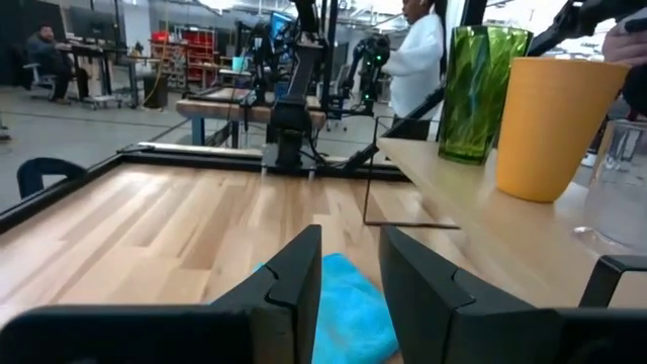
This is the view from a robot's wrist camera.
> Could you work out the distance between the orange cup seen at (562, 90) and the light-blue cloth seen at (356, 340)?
0.274 metres
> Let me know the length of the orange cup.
0.124 metres
